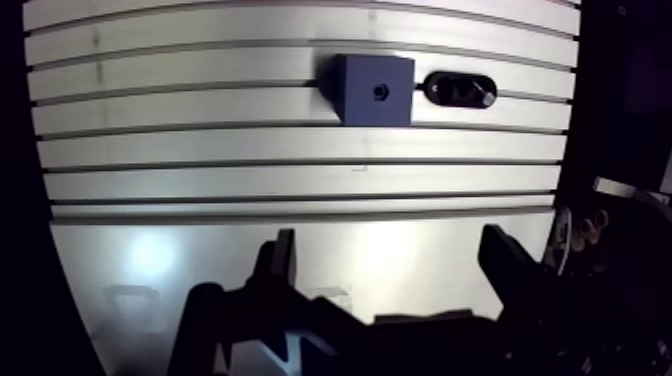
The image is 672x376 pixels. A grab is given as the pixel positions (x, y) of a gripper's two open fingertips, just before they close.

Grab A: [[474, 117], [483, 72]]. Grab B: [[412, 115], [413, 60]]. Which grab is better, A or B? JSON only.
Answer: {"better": "A", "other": "misses"}

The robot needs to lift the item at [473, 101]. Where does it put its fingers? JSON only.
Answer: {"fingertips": [[470, 121], [477, 68]]}

